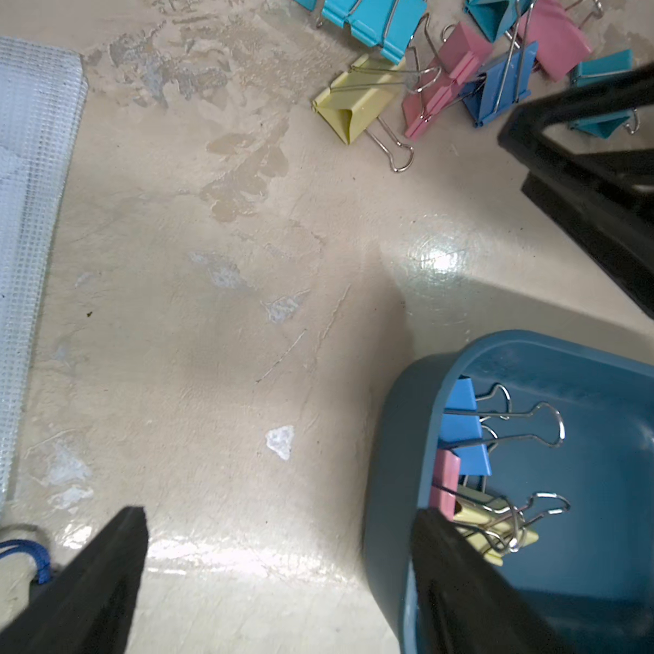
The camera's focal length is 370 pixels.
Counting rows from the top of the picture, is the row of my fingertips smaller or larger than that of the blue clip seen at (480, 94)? larger
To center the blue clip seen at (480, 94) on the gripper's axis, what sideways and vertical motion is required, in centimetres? 13.2 centimetres to the right; 10.2 centimetres up
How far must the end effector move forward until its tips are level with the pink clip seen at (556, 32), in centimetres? around 24.6 centimetres
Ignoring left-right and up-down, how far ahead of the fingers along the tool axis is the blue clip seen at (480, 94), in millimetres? around 218 millimetres
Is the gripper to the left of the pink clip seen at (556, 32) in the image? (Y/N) Y
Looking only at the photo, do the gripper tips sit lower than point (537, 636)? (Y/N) N
